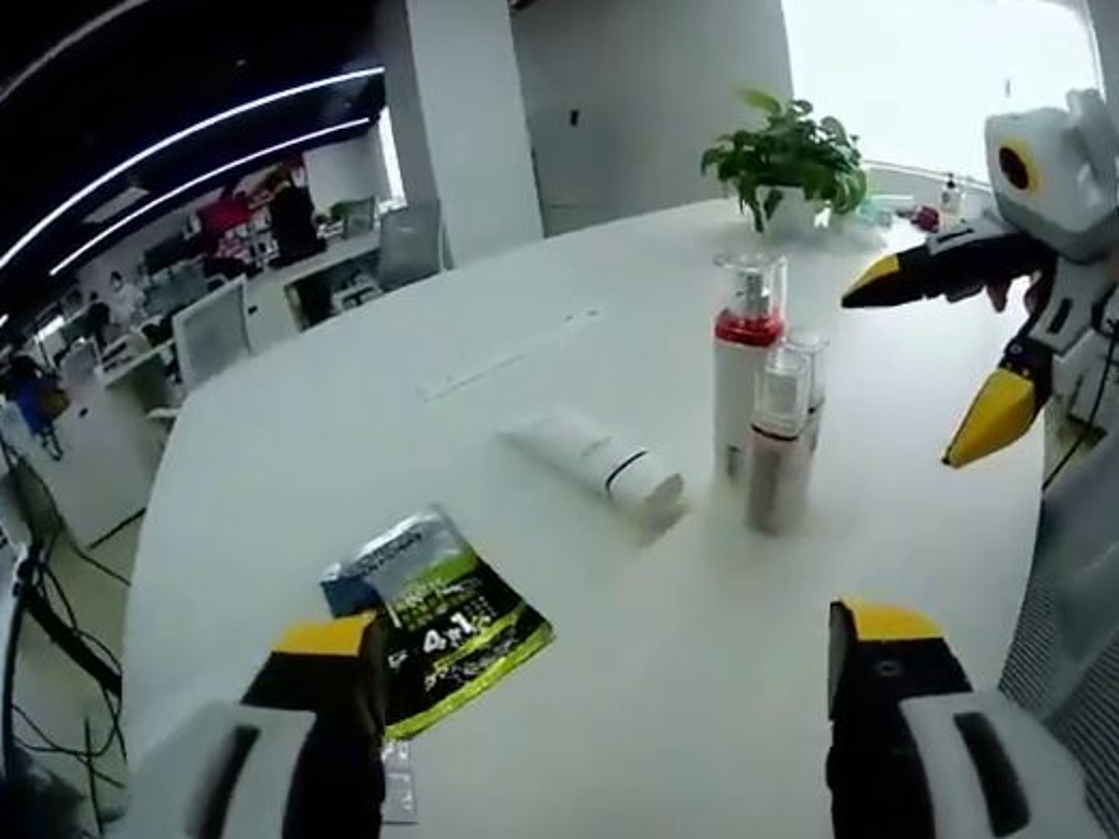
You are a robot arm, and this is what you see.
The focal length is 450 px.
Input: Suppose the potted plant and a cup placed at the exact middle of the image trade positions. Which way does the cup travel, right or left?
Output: right
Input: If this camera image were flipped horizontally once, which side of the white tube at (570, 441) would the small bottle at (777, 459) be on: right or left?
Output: left
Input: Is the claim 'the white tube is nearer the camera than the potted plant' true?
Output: yes
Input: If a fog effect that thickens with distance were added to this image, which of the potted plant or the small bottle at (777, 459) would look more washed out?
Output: the potted plant
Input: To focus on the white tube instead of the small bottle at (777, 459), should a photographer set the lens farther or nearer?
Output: farther
